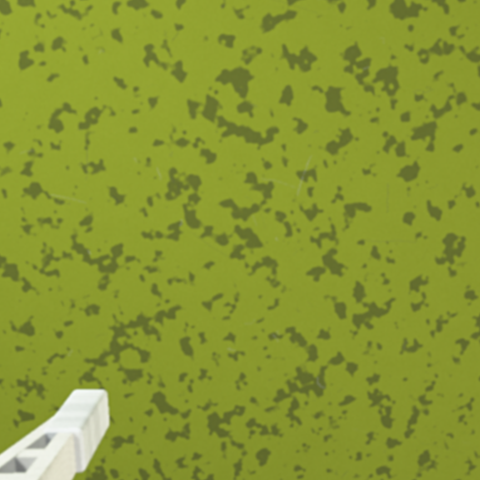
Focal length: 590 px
Are my finger tips less than 21 centimetres off from the point at (204, 461)? Format: JSON
=> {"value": true}
Tell me the horizontal and vertical moves to align the end effector with the point at (174, 469). (in cm) Format: JSON Use signs: + is right and up.
=> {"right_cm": -5.1, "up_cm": -8.9}
Is the point at (174, 469) still farther away than 23 centimetres along the line the tool tip is pointing? Format: JSON
=> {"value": false}
